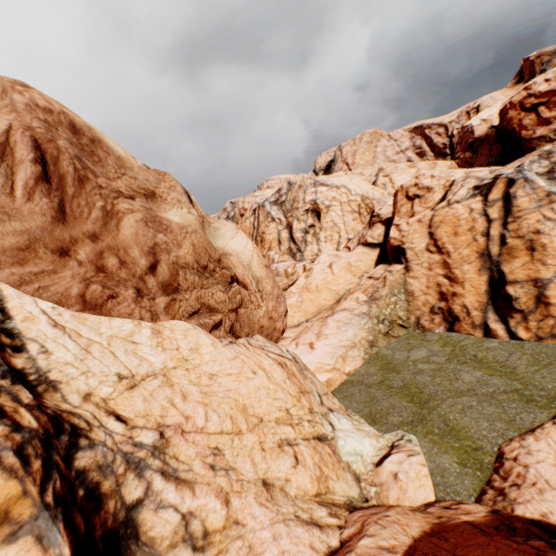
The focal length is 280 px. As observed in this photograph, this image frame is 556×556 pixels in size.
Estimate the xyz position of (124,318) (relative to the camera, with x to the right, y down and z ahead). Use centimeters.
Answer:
(-447, 117, 813)

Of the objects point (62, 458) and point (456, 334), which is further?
point (456, 334)

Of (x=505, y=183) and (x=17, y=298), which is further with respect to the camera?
(x=505, y=183)

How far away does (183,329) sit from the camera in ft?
30.3

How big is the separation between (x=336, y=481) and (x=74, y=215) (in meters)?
9.81

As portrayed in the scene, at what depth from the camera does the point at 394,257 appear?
1723 centimetres

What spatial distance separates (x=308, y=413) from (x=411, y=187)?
53.8 feet

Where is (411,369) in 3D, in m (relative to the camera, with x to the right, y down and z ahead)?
(5.76, 3.95, 12.03)

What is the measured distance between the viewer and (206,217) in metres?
14.5

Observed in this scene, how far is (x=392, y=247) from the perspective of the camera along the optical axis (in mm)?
17042

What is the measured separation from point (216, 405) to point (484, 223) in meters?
14.3

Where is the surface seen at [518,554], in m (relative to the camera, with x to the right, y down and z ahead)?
(3.28, 3.78, 3.80)

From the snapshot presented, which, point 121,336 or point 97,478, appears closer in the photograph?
point 97,478

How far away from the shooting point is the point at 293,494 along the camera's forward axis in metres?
5.98

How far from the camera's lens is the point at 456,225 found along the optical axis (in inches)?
565

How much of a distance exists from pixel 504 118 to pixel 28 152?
63109mm

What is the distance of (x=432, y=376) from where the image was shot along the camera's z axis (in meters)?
11.0

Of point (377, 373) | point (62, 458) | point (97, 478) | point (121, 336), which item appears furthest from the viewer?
point (377, 373)

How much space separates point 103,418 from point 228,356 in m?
4.00

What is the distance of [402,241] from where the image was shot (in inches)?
653

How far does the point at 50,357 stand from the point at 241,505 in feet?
15.8

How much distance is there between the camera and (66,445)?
420 cm

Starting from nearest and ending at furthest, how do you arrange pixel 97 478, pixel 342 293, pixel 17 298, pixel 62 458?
pixel 62 458
pixel 97 478
pixel 17 298
pixel 342 293
